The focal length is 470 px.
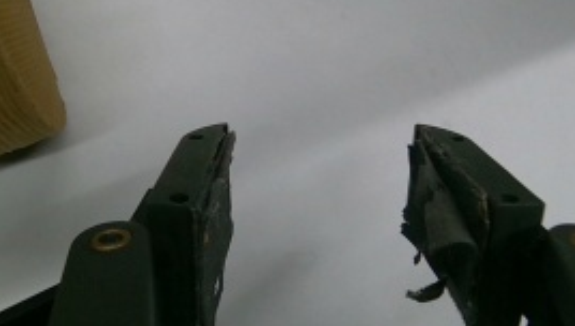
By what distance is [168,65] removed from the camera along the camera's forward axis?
6.30 inches

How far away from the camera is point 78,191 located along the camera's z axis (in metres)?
0.137

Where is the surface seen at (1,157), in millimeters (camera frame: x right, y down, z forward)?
(-86, -2, 138)

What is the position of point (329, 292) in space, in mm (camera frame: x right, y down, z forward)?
(12, 37, 137)

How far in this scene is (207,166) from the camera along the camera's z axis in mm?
85

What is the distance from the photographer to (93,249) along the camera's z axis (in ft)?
0.222

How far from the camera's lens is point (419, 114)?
16.8cm

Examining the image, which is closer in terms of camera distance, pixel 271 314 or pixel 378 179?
pixel 271 314

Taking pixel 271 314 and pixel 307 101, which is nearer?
pixel 271 314

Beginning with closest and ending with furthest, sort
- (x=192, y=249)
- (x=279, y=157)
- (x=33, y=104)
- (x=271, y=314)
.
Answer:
(x=192, y=249), (x=33, y=104), (x=271, y=314), (x=279, y=157)

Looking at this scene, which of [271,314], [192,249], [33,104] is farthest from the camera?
[271,314]

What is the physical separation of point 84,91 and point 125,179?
35mm

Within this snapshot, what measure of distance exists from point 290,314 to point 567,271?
82 mm

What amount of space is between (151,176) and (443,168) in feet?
0.294

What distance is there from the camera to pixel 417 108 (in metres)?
0.169

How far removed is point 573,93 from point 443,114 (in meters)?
0.060

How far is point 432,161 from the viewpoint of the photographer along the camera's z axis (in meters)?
0.093

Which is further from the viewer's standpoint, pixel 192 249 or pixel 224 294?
pixel 224 294

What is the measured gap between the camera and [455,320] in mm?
139

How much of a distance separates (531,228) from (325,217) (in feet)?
0.254

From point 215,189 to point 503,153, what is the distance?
0.405 feet

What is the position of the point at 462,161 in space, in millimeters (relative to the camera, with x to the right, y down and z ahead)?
(32, 0, 86)

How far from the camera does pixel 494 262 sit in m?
0.075
